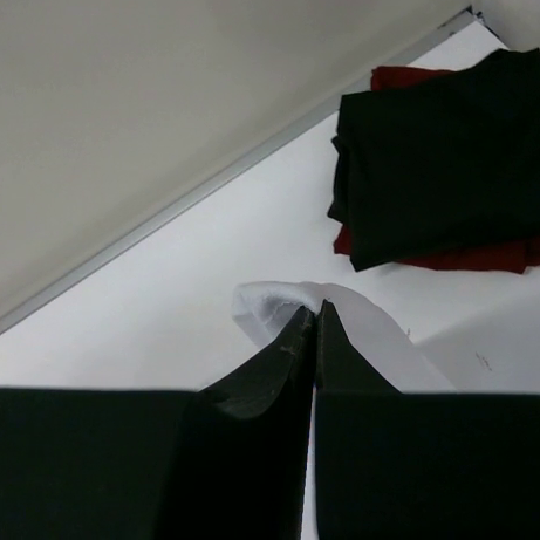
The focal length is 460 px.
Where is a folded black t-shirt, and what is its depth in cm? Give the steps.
Position in the image: (455, 154)
Edge pixels: (424, 81), (466, 247)
Size in the image = √((466 - 424)² + (247 - 81)²) = 171 px
Actual size ≈ 17.6 cm
Distance = focal length · actual size / size in the image = 460 · 17.6 / 171 = 47.3 cm
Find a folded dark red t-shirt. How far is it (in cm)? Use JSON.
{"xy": [466, 257], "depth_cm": 45.8}
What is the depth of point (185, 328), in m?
0.56
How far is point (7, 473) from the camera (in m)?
0.03
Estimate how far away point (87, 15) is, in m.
0.41
